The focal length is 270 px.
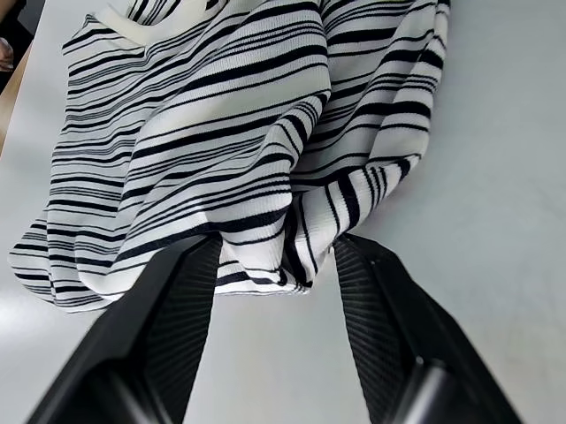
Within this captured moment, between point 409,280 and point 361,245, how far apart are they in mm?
19

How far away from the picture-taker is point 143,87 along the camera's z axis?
0.645ft

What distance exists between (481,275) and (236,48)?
0.468 feet

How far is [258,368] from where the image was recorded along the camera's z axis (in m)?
0.121

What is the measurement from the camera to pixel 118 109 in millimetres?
206

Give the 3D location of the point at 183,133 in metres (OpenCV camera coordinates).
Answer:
(-0.054, -0.049, 0.141)

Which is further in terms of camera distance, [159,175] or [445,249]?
[159,175]

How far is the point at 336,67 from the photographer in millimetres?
123

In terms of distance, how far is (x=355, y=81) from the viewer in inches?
4.77

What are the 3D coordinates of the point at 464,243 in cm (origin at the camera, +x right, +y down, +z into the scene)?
(6.6, 0.6, 10.0)

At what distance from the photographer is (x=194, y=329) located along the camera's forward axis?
74mm

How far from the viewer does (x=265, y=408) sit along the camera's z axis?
11.7 cm

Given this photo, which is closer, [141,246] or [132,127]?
[141,246]

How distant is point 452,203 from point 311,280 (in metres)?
0.062

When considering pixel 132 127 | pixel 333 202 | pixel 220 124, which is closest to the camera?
pixel 333 202

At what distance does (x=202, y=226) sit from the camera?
0.100m

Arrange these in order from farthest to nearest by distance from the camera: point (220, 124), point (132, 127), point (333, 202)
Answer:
point (132, 127), point (220, 124), point (333, 202)

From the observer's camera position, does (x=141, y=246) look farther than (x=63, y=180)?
No

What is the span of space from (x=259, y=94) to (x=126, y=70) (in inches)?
6.12

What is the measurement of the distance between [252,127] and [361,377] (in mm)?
112

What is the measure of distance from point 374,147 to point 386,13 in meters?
0.068

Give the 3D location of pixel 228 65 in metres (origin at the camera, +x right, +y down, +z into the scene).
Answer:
(-0.028, -0.078, 0.128)

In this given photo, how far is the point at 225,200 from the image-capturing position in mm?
99
